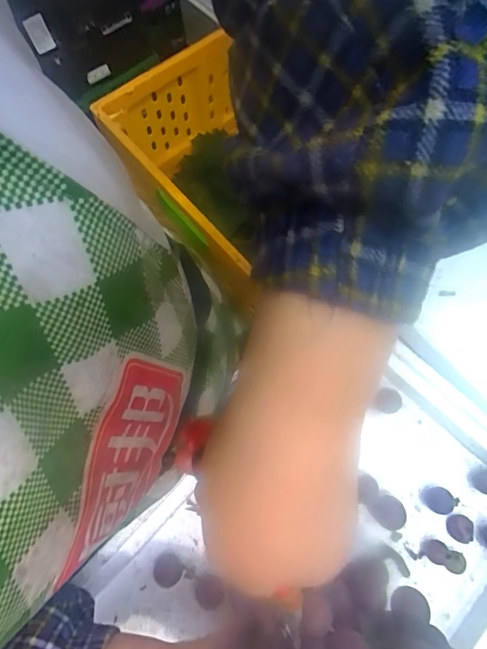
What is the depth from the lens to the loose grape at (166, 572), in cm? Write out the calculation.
Edges: (168, 552), (168, 588)
Physical size across the line of sight ≈ 3.3 cm
Size in pixels = 588 − 552 = 36 px
Focal length ≈ 370 px
Depth = focal length × physical size / size in pixels = 370 × 3.3 / 36 = 33.9 cm
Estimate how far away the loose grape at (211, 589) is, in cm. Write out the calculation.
Edges: (209, 573), (209, 610)
Physical size across the line of sight ≈ 3.3 cm
Size in pixels = 610 − 573 = 37 px
Depth = focal length × physical size / size in pixels = 370 × 3.3 / 37 = 33.0 cm
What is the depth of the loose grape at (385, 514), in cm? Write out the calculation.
Edges: (375, 499), (404, 525)
Physical size across the line of sight ≈ 3.6 cm
Size in pixels = √((404 − 375)² + (525 − 499)²) = 39 px
Depth = focal length × physical size / size in pixels = 370 × 3.6 / 39 = 34.2 cm
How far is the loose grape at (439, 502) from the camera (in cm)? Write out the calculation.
Edges: (422, 490), (453, 509)
Physical size across the line of sight ≈ 3.4 cm
Size in pixels = √((453 − 422)² + (509 − 490)²) = 36 px
Depth = focal length × physical size / size in pixels = 370 × 3.4 / 36 = 34.9 cm
